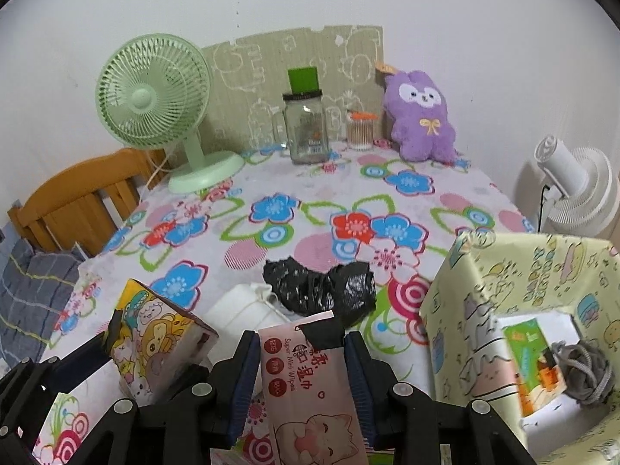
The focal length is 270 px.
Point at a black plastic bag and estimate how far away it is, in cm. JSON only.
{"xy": [345, 290], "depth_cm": 20.3}
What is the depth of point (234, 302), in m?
0.22
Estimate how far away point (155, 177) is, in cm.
59.0
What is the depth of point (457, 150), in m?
0.55
